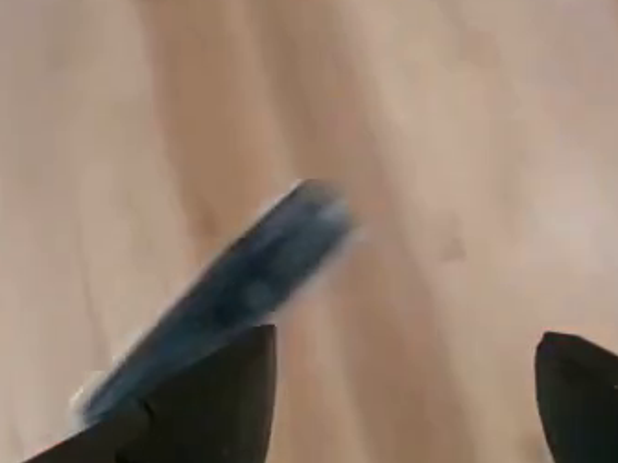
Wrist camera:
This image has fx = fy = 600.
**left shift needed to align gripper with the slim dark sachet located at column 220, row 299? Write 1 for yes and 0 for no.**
1

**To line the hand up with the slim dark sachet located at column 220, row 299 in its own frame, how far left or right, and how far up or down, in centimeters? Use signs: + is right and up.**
(-6.0, -4.3)

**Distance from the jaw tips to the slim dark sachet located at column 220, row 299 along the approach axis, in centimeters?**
11.0

